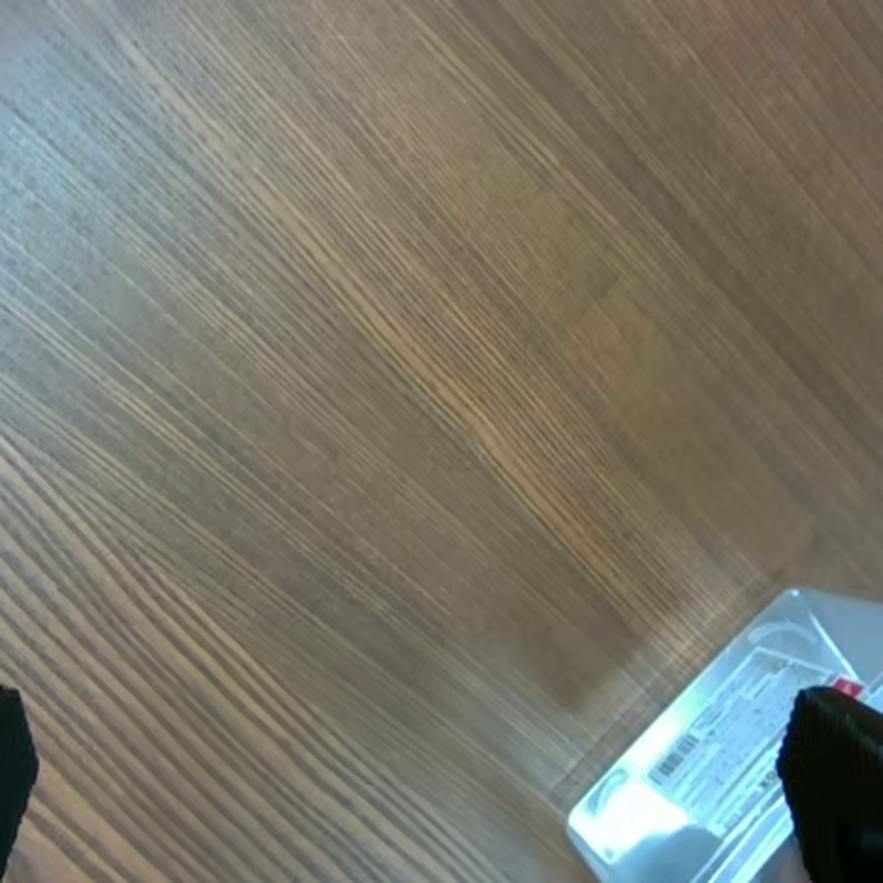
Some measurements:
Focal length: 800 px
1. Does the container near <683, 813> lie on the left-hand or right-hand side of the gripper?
Going by the photo, right.
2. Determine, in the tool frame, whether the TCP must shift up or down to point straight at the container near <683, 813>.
It's down in the gripper's frame.
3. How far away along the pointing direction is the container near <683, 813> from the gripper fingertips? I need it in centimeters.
The container near <683, 813>: 13.8cm.
